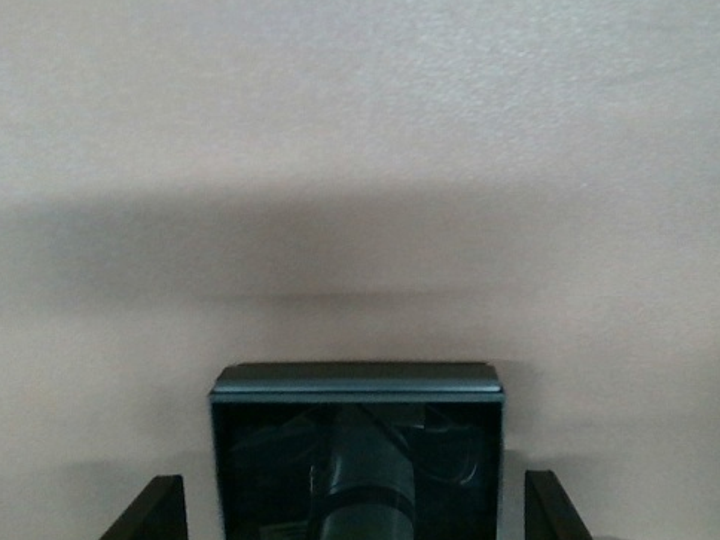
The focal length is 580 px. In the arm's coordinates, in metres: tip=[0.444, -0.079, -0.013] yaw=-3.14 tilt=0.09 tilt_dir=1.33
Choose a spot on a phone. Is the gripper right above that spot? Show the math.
Phone: pixel (357, 479)
Where the gripper would land: (355, 484)
Gap right in the picture ≈ 0.003 m
Gap up in the picture ≈ 0.013 m
Picture right, in the arm's axes = (cos(yaw), sin(yaw)) = (cos(-3.14), sin(-3.14)) = (-1.000, -0.002)
Picture up, in the arm's axes = (-sin(yaw), cos(yaw)) = (0.002, -1.000)
Move = gap right * picture right + gap up * picture up = 0.003 * (-1.000, -0.002) + 0.013 * (0.002, -1.000) = (-0.003, -0.013) m
Target = tip + move = (0.444, -0.079) + (-0.003, -0.013) = (0.441, -0.092) m
Length of the move = sqrt((-0.003)^2 + (-0.013)^2) = 0.013 m
Lined up (within 0.02 m)? 0.013 < 0.02, so yes
